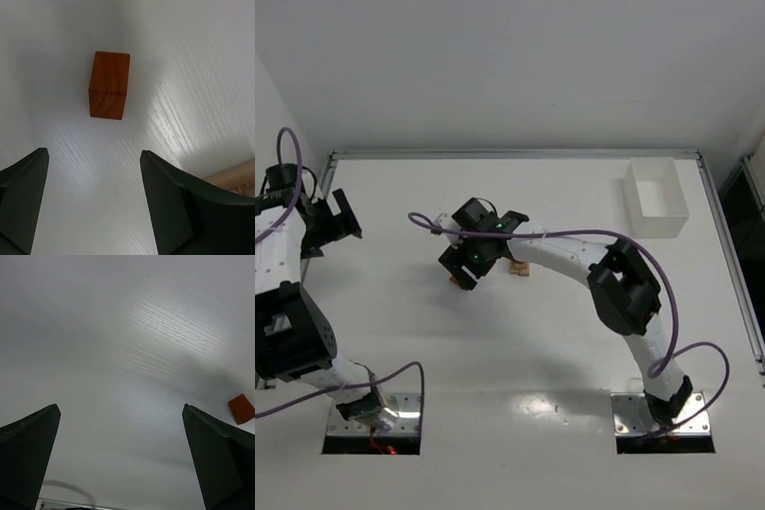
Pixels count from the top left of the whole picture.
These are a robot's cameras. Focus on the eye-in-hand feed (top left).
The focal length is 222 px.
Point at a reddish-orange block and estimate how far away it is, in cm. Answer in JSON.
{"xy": [109, 85], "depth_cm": 17.2}
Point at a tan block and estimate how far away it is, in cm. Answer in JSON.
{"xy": [244, 176], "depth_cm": 19.4}
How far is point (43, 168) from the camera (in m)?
0.139
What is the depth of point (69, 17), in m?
0.183
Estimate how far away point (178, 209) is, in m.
0.082
